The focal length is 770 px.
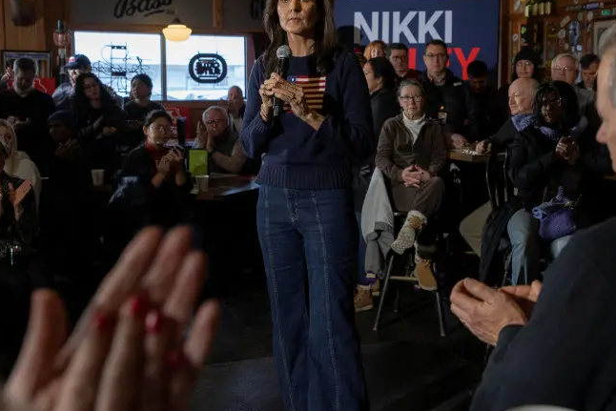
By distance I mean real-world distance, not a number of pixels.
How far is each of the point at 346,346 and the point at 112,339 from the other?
1.90 meters

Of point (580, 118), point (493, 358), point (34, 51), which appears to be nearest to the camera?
point (493, 358)

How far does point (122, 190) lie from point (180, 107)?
609 centimetres

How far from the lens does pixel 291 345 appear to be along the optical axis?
2.48 meters

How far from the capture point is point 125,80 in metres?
10.4

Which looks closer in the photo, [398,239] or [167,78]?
[398,239]

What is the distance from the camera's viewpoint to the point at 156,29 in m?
10.4

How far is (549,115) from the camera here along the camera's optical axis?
12.4ft

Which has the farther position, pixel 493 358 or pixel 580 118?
pixel 580 118

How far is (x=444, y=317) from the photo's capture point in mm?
4099

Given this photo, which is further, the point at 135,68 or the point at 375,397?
the point at 135,68

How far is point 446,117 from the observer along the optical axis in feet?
20.2

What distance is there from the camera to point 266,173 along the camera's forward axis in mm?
2405

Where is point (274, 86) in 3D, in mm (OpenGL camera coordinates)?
(-97, 351, -2270)

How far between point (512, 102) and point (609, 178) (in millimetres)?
942

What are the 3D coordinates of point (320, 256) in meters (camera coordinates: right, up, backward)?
(0.04, -0.15, -2.35)

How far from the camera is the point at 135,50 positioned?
34.4ft

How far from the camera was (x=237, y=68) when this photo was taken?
36.0 ft

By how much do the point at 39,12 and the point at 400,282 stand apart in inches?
266

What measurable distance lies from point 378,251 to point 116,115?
2471 mm

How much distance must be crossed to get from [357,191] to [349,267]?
2.45 meters

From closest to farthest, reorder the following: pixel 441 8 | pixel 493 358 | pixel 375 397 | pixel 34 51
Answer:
pixel 493 358 → pixel 375 397 → pixel 441 8 → pixel 34 51

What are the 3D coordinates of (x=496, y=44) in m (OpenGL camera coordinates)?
(2.00, 1.71, -7.97)
